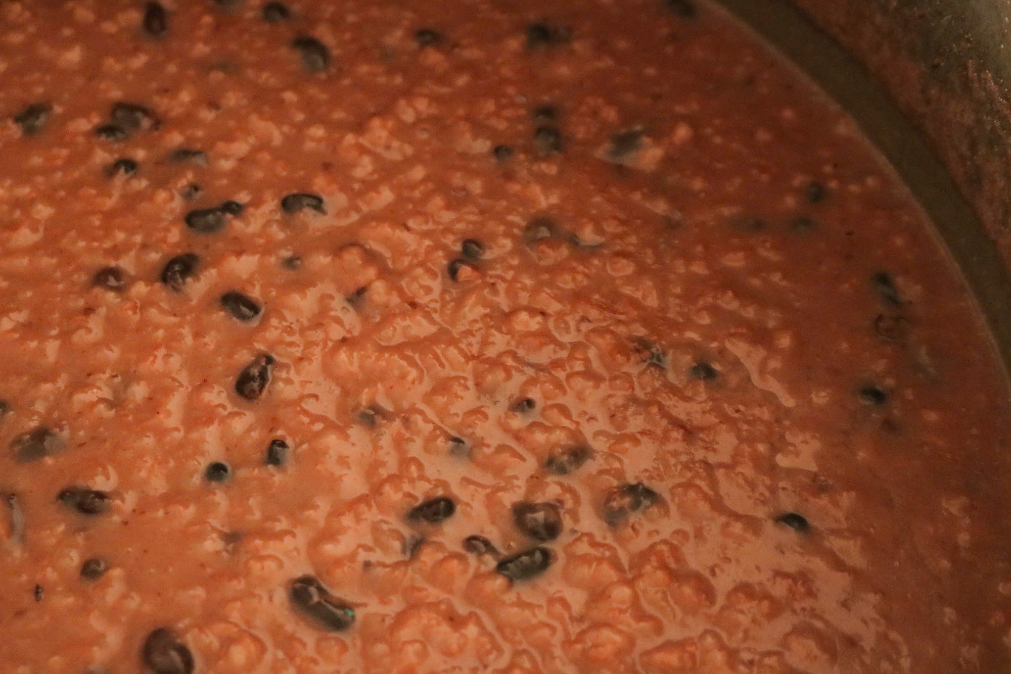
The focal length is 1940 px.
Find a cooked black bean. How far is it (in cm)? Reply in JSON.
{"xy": [320, 603], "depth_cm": 35.9}
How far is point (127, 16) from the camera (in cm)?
43.0
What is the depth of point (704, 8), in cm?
44.9
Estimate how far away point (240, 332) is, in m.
0.39
